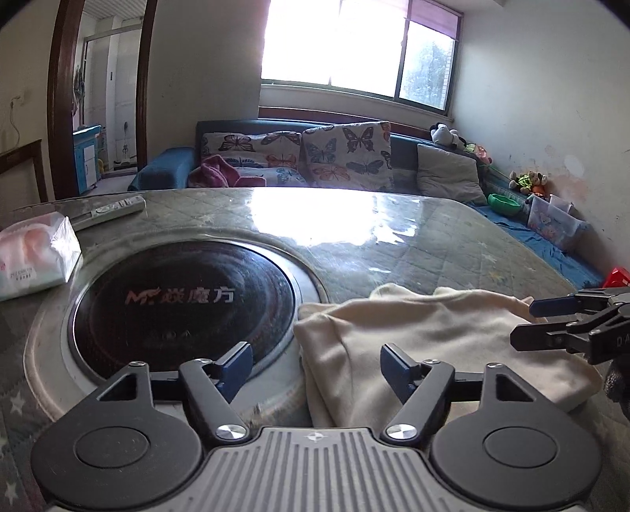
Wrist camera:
Q: Could you figure out which of pixel (77,400) and pixel (320,161) is farther away? Format: JSON
A: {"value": "pixel (320,161)"}
Q: What's the camera depth reading for pixel (278,209) in metres? Format: JSON
A: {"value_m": 0.46}
Q: checking depth order, pixel (424,98) or pixel (175,140) nearer the camera? Format: JSON
A: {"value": "pixel (175,140)"}
Q: Find the depth of pixel (539,167). (in metres) Format: JSON
A: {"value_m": 1.70}
Q: How far is pixel (77,400) away from pixel (320,161) in metres? Format: JSON
A: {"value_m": 1.79}
Q: Could you estimate how far pixel (296,177) is from the camera in metres? Format: JSON
A: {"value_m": 1.59}
Q: Give an estimate of the distance between pixel (539,167) and pixel (175,140). (in metres) Format: JSON
A: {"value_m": 2.70}
Q: Pixel (278,209) from pixel (296,177), distance in metres? Format: JSON
A: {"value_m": 1.22}
